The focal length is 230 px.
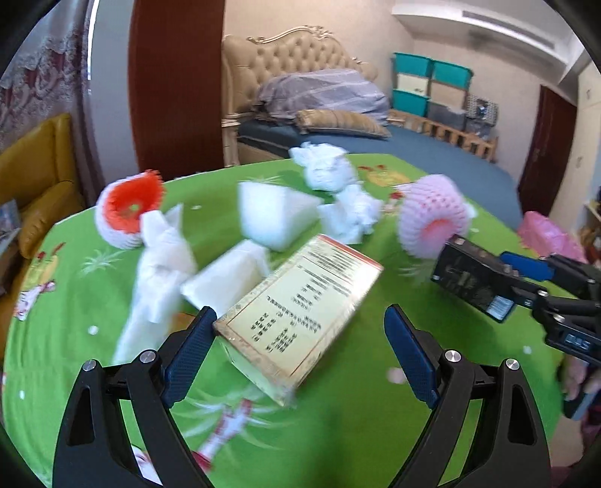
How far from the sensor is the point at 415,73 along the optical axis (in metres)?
2.31

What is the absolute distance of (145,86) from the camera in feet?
1.25

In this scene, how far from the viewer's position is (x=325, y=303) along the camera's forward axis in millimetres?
121

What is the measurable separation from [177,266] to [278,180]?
0.25 m

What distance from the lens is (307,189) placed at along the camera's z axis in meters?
0.34

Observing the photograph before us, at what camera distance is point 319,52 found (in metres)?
1.68

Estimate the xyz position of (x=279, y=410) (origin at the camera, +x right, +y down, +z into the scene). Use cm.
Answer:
(-1.4, 10.0, 11.6)

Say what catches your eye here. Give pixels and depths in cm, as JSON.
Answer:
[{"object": "tan carton", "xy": [300, 313], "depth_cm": 11.5}]

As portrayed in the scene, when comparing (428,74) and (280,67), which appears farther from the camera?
(428,74)

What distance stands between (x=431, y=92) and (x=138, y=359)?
3.67m

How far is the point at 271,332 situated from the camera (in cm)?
10.6

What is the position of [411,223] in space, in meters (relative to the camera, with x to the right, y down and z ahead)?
(0.097, -0.022, 0.191)

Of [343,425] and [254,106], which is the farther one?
[254,106]

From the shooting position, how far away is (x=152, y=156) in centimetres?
50.8

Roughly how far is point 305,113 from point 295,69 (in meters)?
0.87

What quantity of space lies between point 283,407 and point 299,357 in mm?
54

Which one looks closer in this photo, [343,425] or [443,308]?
[343,425]

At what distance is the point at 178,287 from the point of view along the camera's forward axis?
14.4cm
